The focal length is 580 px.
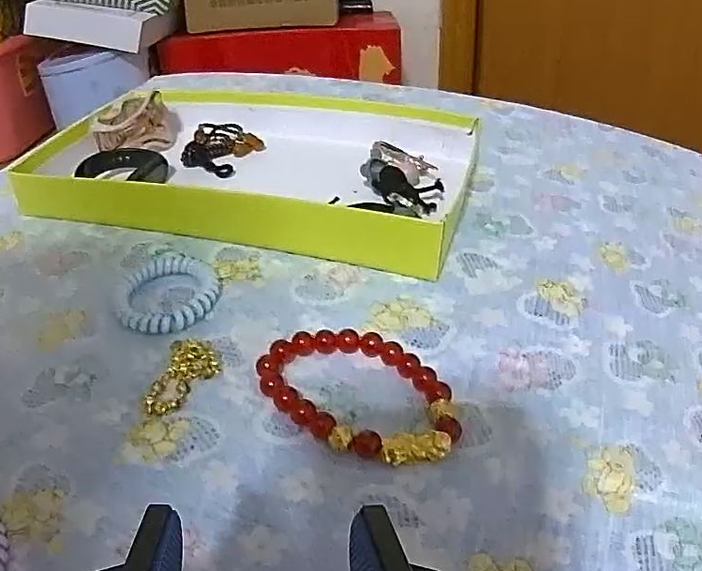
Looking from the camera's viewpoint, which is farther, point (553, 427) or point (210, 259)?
point (210, 259)

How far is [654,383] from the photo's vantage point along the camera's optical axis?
227 mm

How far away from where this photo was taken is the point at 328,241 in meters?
0.28

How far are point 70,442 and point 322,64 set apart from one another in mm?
820

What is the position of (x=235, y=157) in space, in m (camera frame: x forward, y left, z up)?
(0.387, 0.077, 0.090)

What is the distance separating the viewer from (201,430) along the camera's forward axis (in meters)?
0.20

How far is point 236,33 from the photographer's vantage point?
857 millimetres

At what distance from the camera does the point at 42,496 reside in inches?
6.81

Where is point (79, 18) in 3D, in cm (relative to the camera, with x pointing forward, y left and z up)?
(74.8, 39.1, 42.8)

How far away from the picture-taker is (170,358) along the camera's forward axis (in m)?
0.23

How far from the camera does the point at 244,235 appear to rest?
0.30m

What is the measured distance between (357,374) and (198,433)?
0.218 ft

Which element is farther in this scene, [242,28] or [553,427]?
[242,28]

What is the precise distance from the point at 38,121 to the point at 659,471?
3.382ft

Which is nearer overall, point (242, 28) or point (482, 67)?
point (242, 28)

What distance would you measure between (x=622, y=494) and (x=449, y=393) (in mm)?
77

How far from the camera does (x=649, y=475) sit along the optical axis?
0.19 m

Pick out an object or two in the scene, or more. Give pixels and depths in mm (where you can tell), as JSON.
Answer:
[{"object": "gold chain", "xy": [179, 378]}, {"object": "light blue coil hair tie", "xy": [170, 293]}, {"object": "red bead bracelet", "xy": [360, 397]}, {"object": "lime-green tray", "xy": [229, 216], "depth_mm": 291}]
